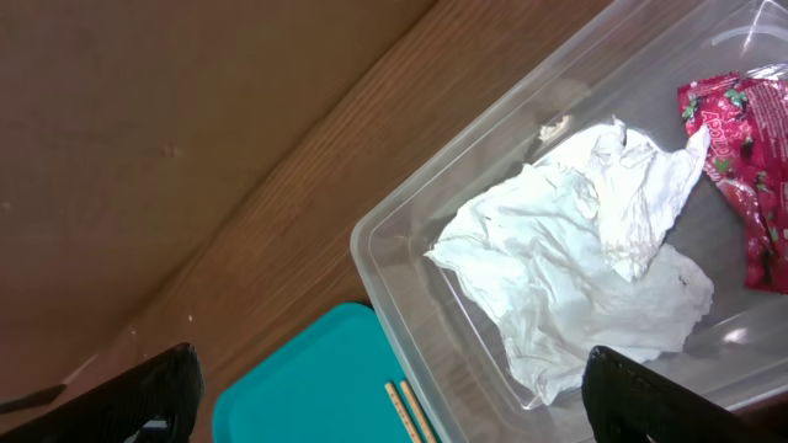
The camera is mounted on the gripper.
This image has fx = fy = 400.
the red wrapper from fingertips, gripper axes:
right by 21.3 cm, up by 3.4 cm and forward by 18.5 cm
